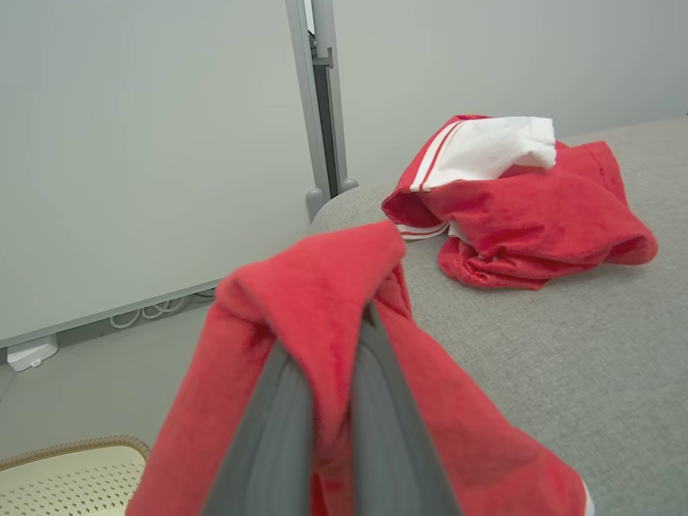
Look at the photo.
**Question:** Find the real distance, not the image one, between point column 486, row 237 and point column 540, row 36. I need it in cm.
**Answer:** About 71.5 centimetres

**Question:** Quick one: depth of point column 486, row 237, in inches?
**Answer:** About 10.4 inches

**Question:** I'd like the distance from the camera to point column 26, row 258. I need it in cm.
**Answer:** About 62.9 centimetres

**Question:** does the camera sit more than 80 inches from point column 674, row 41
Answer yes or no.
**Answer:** No

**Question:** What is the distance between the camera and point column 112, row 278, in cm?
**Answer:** About 70.8 centimetres

